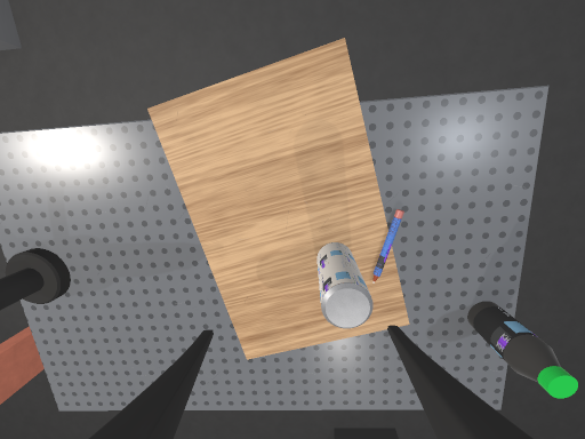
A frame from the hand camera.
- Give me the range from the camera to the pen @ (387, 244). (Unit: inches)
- ~14.8 inches
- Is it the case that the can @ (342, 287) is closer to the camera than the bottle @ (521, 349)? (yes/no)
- yes
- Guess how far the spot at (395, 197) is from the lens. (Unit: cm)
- ~36.9 centimeters
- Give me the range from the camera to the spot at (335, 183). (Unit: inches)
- ~14.5 inches
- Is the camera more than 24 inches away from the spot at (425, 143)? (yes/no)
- no
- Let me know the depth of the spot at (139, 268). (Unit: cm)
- ~41.9 centimeters
